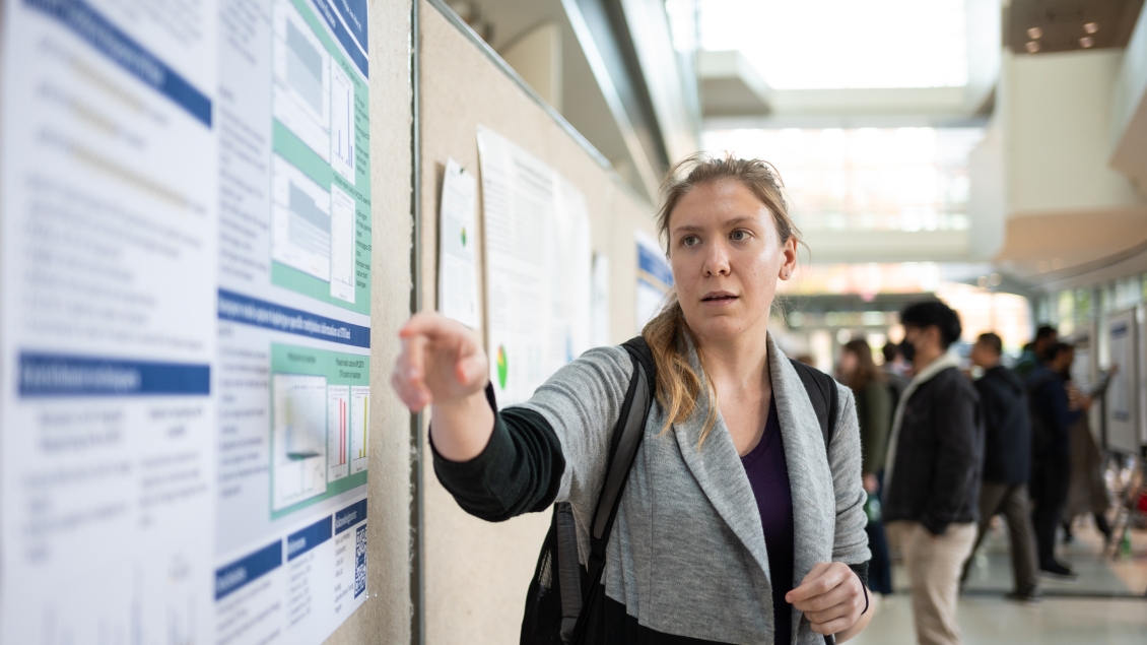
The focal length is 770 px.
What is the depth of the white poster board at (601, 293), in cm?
317.3
